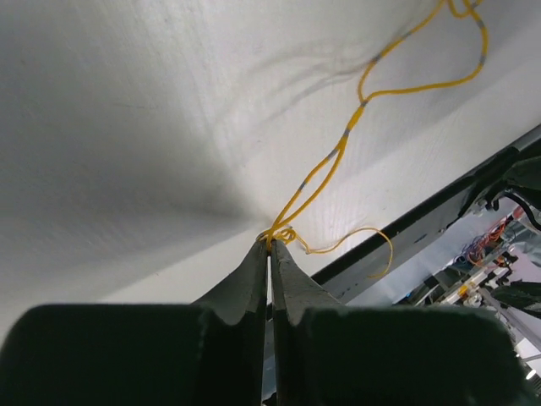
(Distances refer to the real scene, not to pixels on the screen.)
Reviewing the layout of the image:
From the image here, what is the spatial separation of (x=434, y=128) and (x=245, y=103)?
0.142m

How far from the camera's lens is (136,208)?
4.28 inches

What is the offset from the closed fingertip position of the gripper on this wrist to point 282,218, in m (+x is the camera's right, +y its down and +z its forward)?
(0.007, -0.012, 0.022)

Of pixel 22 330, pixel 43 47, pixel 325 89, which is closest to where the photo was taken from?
pixel 22 330

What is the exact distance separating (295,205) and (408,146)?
3.21 inches

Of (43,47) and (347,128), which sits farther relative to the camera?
(347,128)

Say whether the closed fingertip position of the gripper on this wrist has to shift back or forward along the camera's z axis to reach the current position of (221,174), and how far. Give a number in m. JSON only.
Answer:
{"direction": "back", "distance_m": 0.029}

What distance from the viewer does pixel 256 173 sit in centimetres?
13.2

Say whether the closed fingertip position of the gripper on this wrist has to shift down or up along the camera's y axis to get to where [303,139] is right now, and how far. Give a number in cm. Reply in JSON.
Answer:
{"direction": "up", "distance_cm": 4.5}

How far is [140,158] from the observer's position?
0.313ft

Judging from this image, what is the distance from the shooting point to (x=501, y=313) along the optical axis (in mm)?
3351

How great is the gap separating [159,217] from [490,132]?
0.883 feet

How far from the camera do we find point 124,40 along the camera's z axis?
0.071 m

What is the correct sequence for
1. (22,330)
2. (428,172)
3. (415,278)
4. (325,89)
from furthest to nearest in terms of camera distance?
(415,278), (428,172), (325,89), (22,330)

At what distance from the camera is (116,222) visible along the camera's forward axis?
4.25 inches

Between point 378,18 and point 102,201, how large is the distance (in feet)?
0.344

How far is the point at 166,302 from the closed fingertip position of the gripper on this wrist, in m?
0.062

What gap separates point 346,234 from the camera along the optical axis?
0.246 meters

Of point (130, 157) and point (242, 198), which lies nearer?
point (130, 157)

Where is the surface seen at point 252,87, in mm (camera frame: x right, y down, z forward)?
(-6, -36, 99)

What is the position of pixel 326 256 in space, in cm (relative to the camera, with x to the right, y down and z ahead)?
(4.2, 3.7, 25.8)

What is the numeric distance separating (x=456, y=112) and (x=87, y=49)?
199 millimetres

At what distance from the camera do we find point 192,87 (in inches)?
3.46

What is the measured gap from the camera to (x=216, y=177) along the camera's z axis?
120mm

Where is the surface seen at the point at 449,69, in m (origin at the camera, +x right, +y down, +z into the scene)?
(0.084, -0.066, 0.157)

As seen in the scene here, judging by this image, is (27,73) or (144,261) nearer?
(27,73)
